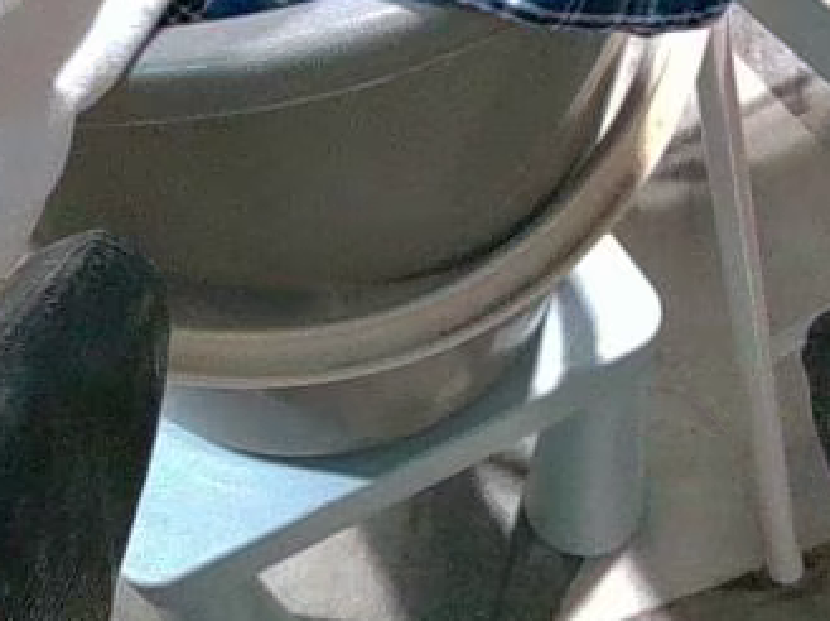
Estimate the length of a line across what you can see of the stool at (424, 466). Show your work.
Real size: about 26.8 cm
Edges: (162, 611), (651, 342)
Size in pixels = sqrt((651 - 162)^2 + (611 - 342)^2) = 558 px
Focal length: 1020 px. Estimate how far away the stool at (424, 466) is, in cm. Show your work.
Depth = focal length * real size / size in pixels = 1020 * 26.8 / 558 = 49.0 cm
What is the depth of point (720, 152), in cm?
53.8
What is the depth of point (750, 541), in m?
0.740
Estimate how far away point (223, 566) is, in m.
0.467
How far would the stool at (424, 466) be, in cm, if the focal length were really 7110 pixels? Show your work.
Depth = focal length * real size / size in pixels = 7110 * 26.8 / 558 = 341.5 cm
